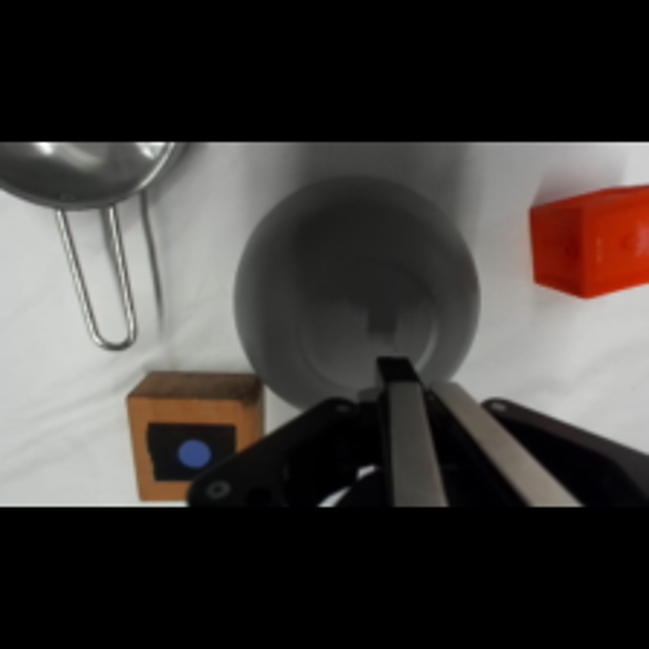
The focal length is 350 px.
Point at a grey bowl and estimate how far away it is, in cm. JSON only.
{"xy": [349, 273], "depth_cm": 20.1}
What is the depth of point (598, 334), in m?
0.285
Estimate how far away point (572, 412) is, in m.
0.305
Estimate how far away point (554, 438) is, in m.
0.096
